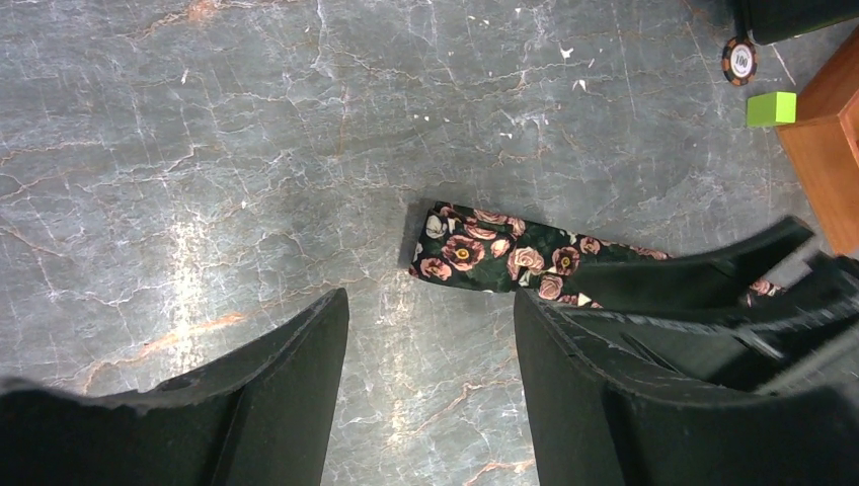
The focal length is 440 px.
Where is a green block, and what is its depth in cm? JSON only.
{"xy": [771, 108], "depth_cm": 36.2}
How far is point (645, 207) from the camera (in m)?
0.348
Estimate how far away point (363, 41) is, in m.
0.260
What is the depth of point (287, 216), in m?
0.253
